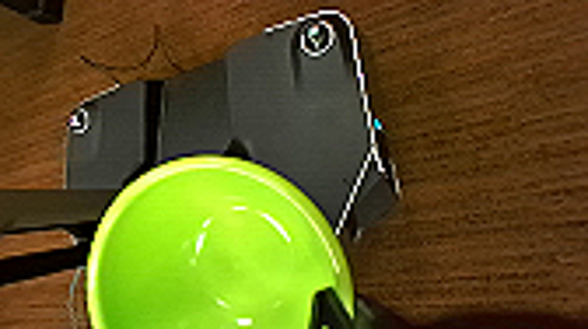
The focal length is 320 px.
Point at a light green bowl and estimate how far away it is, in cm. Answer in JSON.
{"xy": [218, 253], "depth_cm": 16.4}
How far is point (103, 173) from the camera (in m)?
0.63
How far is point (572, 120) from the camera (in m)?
0.60
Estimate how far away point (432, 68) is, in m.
0.66
